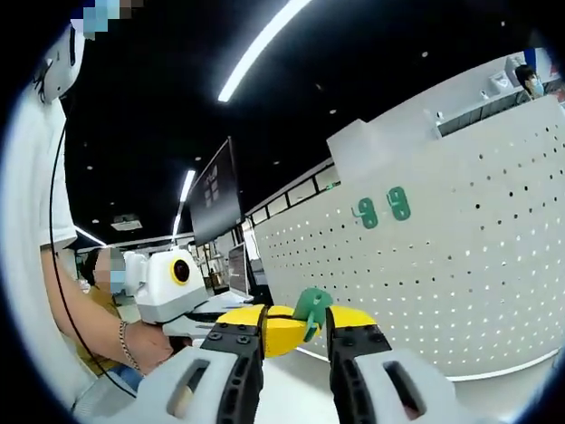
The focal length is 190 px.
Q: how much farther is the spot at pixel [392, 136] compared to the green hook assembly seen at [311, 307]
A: 2.149m
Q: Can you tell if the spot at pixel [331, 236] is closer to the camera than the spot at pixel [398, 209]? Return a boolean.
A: false
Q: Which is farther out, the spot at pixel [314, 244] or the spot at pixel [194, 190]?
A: the spot at pixel [194, 190]
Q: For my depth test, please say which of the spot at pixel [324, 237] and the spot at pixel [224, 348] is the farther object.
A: the spot at pixel [324, 237]
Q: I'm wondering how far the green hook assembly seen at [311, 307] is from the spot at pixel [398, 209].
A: 0.174m
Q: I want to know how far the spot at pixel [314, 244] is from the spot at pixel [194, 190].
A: 0.931m
